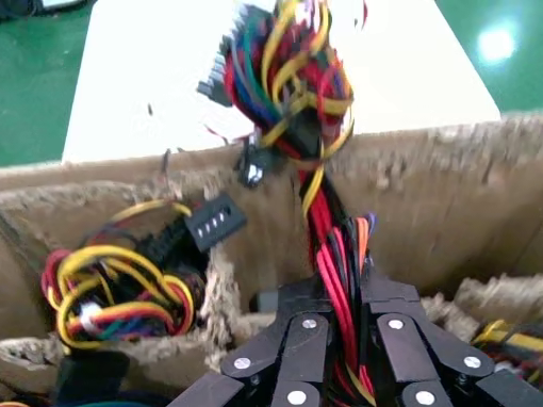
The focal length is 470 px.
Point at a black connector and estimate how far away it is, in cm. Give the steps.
Position in the image: (216, 221)
Edges: (193, 236), (236, 205)
Span in the image = √((236 - 193)² + (236 - 205)²) = 53 px
Actual span ≈ 2.2 cm
Distance = focal length · actual span / span in the image = 470 · 2.2 / 53 = 19.5 cm
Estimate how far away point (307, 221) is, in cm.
22.5
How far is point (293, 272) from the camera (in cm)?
25.3
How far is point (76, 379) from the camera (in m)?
0.157
